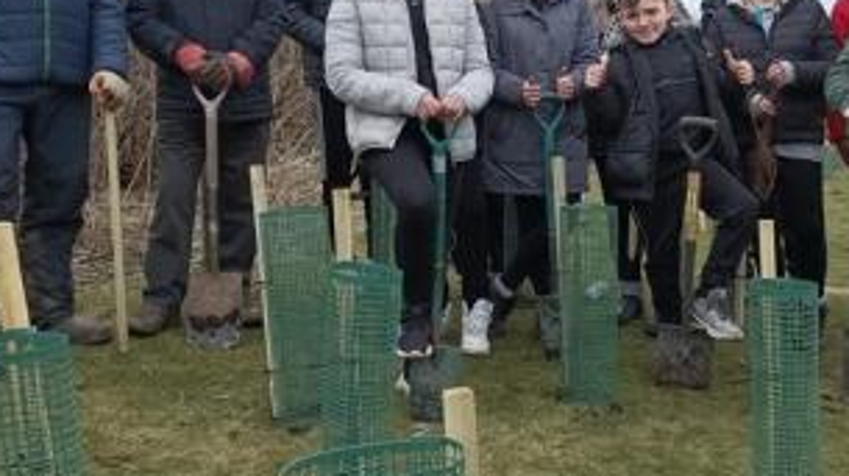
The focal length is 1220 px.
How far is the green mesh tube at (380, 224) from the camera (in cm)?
499.2
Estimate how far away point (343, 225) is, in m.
3.912
